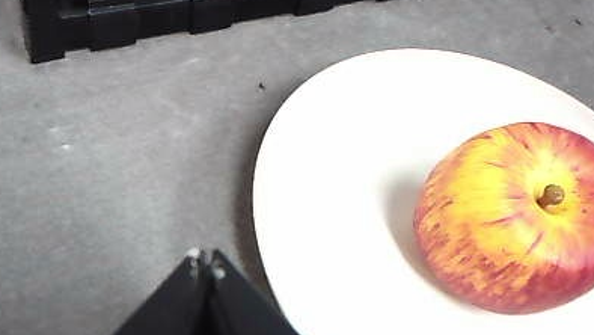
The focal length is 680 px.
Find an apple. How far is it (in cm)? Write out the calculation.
Position in the image: (526, 216)
Edge pixels: (471, 139), (575, 296)
Apparent span = √((575 − 471)² + (296 − 139)²) = 188 px
True span ≈ 6.5 cm
Distance = focal length × true span / apparent span = 680 × 6.5 / 188 = 23.5 cm
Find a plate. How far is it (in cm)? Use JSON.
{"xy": [361, 210], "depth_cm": 30.2}
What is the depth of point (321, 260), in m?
0.283
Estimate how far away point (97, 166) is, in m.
0.296
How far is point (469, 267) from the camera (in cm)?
25.3
